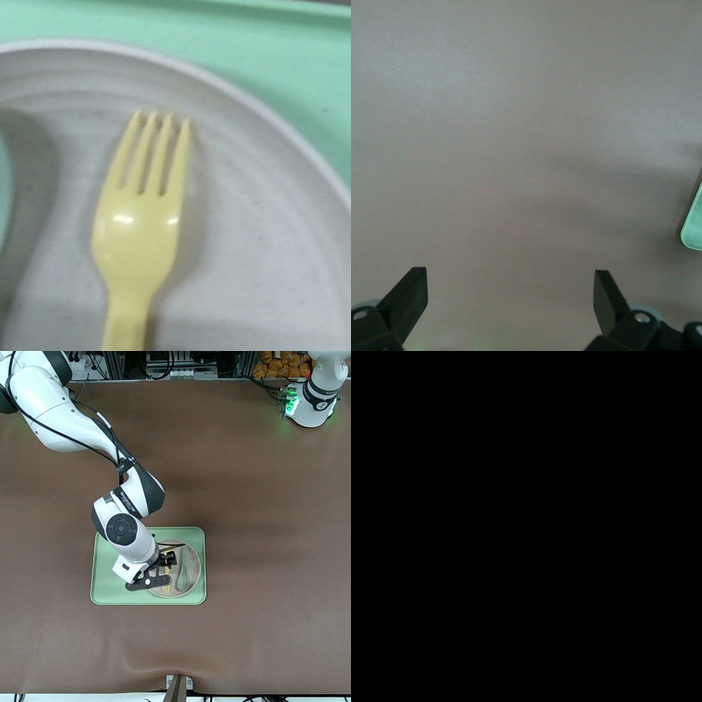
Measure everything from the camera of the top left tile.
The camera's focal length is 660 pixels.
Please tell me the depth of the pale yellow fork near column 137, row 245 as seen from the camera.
Maybe 19.6 cm.
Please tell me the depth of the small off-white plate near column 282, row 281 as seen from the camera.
Maybe 20.1 cm.
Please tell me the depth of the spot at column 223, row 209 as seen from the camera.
Maybe 20.2 cm.
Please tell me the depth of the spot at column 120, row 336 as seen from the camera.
Maybe 20.3 cm.
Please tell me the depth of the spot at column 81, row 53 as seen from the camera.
Maybe 18.6 cm.
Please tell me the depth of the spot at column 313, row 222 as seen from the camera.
Maybe 19.5 cm.
